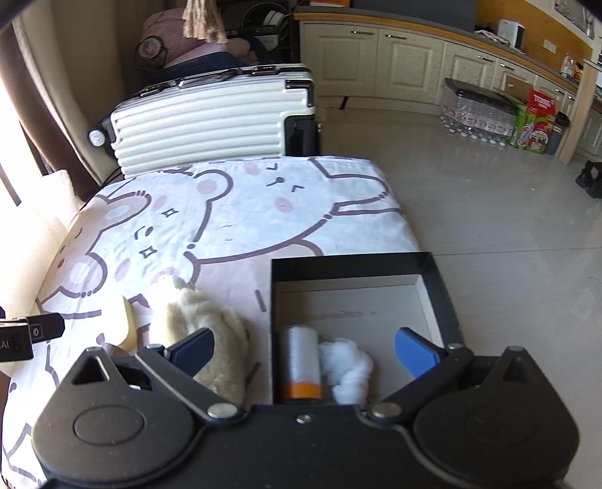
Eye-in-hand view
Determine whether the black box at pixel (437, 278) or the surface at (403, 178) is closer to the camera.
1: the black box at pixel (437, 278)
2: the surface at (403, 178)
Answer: 1
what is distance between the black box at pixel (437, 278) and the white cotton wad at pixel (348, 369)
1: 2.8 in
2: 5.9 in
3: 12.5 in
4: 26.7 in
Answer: 2
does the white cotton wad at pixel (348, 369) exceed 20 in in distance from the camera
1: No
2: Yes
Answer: 1
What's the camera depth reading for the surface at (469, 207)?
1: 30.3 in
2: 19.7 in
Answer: 1
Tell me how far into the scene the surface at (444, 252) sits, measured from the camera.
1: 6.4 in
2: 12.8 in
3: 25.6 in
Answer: 3
